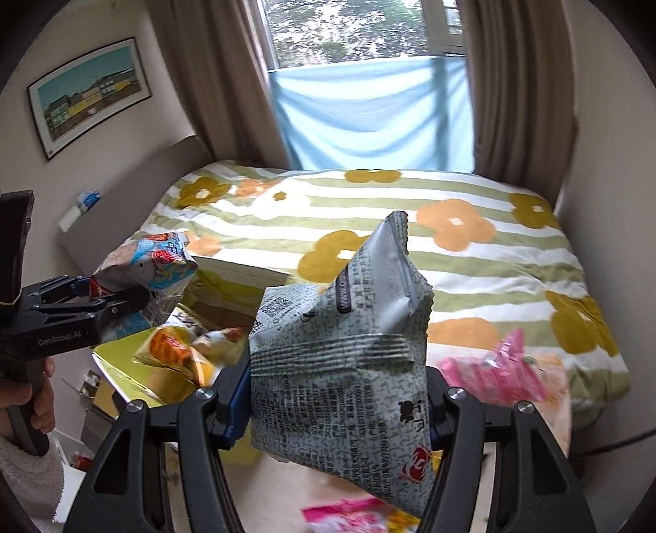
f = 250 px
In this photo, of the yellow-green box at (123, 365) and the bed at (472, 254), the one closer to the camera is the yellow-green box.
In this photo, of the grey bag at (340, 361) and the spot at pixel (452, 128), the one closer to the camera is the grey bag at (340, 361).
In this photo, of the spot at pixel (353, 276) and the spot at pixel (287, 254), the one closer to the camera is the spot at pixel (353, 276).
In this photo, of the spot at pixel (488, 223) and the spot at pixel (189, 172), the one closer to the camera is the spot at pixel (488, 223).
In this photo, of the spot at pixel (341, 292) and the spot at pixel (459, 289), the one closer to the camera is the spot at pixel (341, 292).
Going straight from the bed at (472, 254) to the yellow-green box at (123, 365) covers 86 centimetres.
